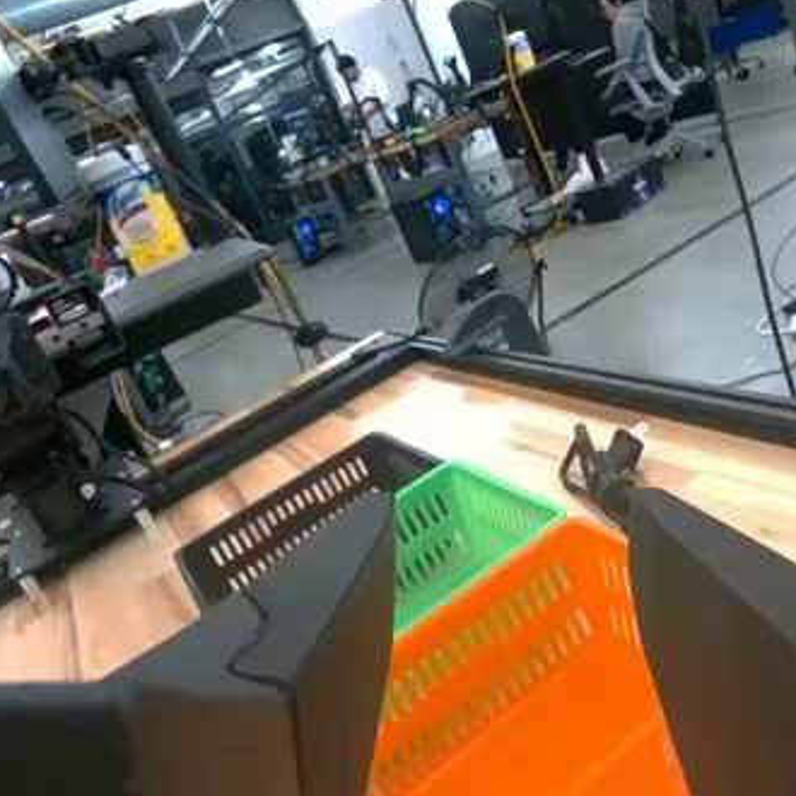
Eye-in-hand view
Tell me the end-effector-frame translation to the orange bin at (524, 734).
0.022 m right, 0.186 m down and 0.150 m forward.
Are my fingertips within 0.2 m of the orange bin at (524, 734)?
No.
